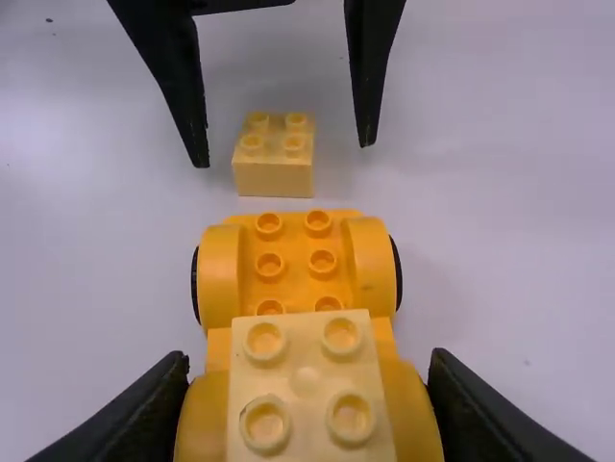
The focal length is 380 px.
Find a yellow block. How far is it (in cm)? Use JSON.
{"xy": [317, 260], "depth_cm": 11.9}
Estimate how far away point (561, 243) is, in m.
0.15
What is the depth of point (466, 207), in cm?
15.9
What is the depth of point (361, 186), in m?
0.17
